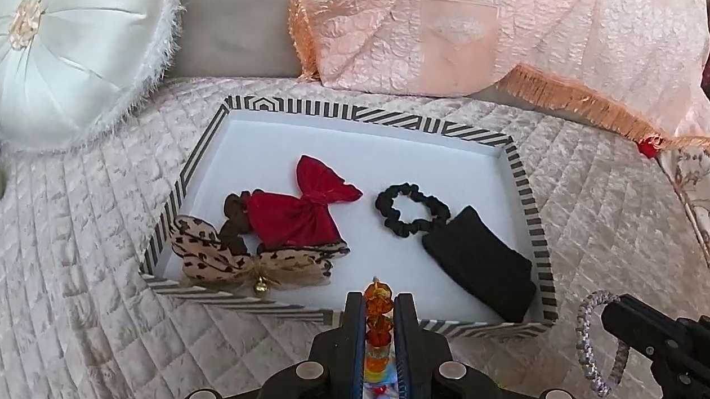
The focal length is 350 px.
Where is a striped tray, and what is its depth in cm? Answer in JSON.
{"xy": [323, 114], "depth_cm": 36.8}
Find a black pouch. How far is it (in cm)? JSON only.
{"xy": [470, 254], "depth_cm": 28.0}
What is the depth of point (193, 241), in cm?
22.7
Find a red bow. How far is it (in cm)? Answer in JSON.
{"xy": [279, 218], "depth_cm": 26.9}
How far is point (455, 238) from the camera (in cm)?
29.0
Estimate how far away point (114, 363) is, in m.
0.200
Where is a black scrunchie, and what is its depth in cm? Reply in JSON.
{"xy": [438, 211], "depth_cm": 31.7}
